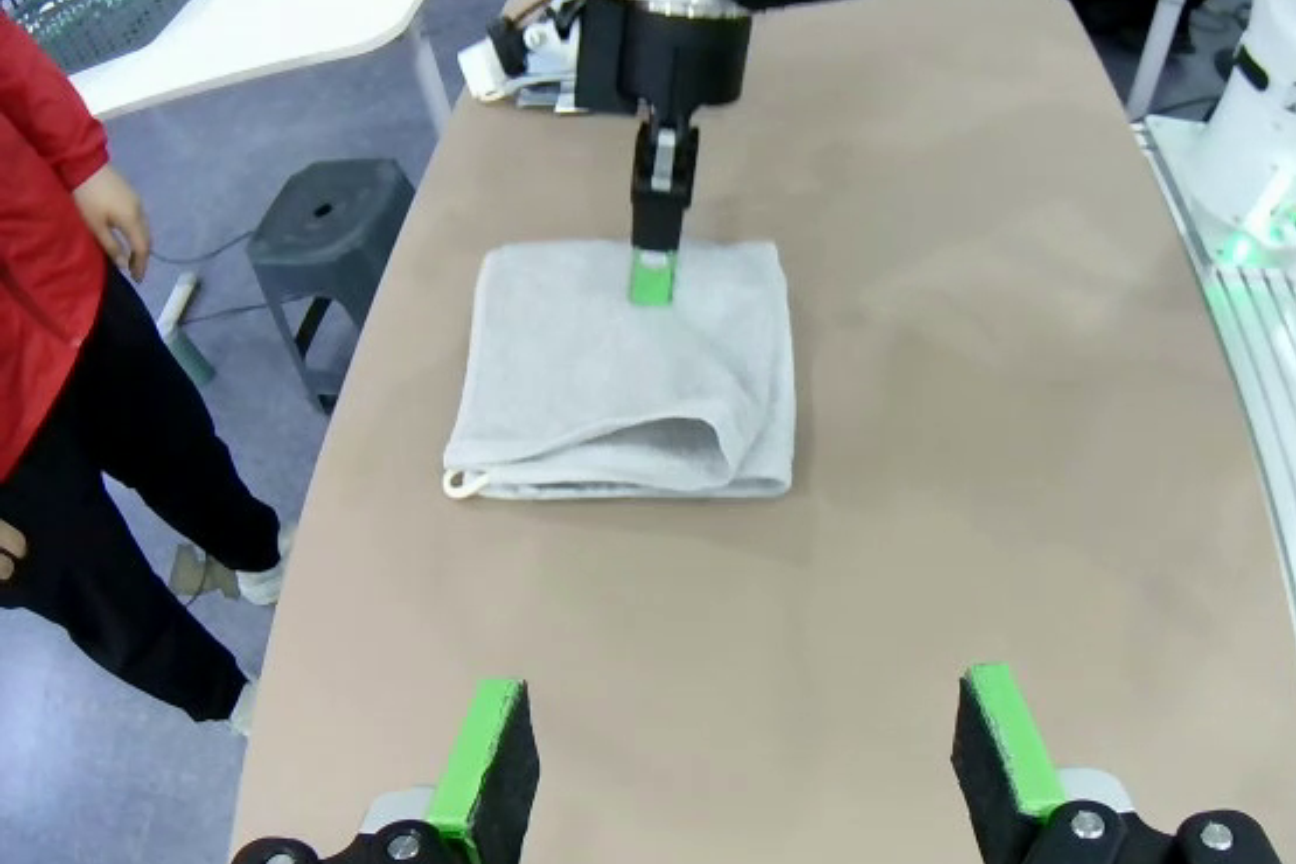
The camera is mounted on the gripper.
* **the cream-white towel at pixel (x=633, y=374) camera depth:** 48.6 centimetres
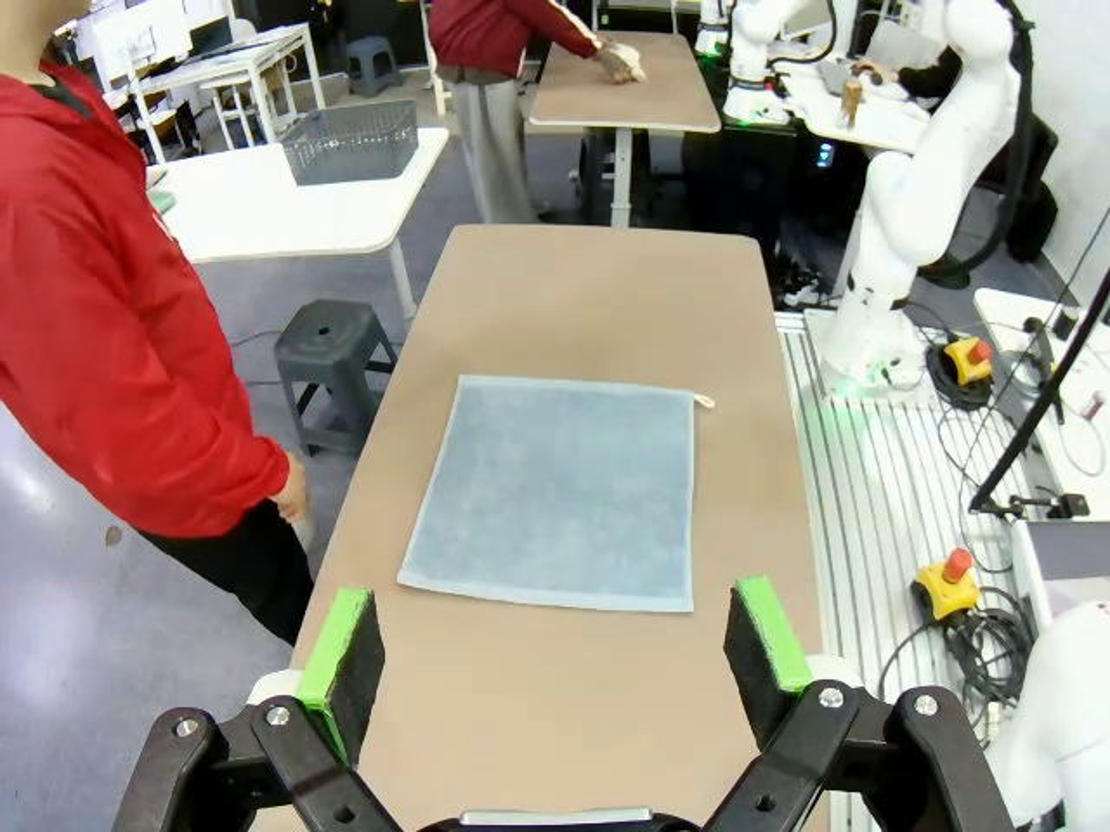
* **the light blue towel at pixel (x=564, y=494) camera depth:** 78.2 centimetres
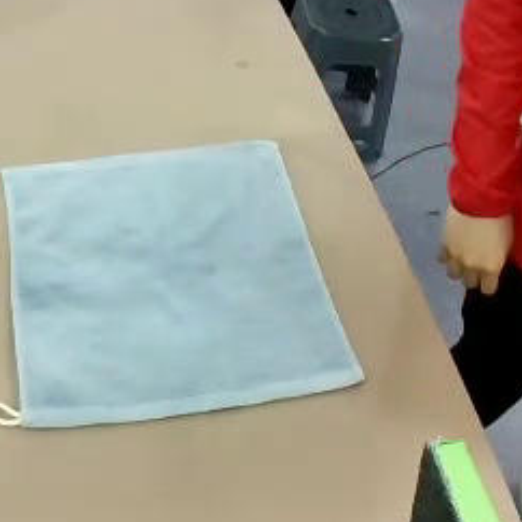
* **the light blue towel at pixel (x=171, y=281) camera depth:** 83.4 centimetres
